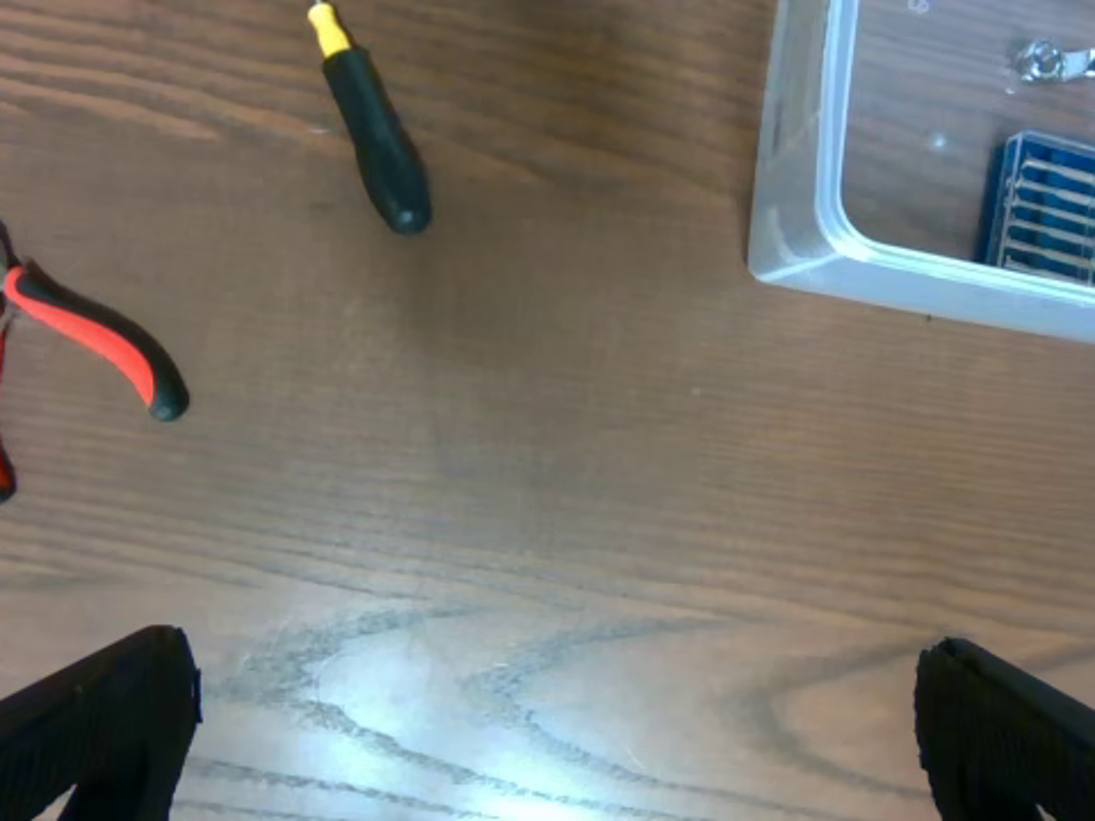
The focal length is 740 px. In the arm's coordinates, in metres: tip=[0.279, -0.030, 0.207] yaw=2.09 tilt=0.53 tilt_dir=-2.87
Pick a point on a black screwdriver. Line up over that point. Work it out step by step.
Black screwdriver: at (375, 124)
Where the gripper would land: (482, 523)
Offset right in the picture ≈ -0.046 m
Offset up in the picture ≈ 0.162 m
Picture right, in the arm's axes = (cos(yaw), sin(yaw)) = (cos(2.09), sin(2.09)) = (-0.496, 0.868)
Picture up, in the arm's axes = (-sin(yaw), cos(yaw)) = (-0.868, -0.496)
Move = offset right * picture right + offset up * picture up = -0.046 * (-0.496, 0.868) + 0.162 * (-0.868, -0.496) = (-0.118, -0.120) m
New position = tip + move = (0.279, -0.030) + (-0.118, -0.120) = (0.161, -0.150) m
Length of the move = sqrt((-0.118)^2 + (-0.120)^2) = 0.168 m
Lined up already (within 0.02 m)? 0.168 >= 0.02, so no
